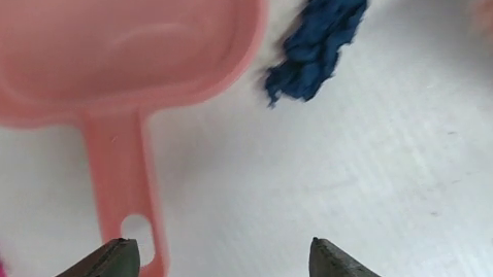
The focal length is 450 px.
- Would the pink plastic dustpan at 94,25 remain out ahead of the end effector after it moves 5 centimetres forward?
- yes
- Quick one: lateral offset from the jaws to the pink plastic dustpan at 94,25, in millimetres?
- Probably 60 millimetres left.
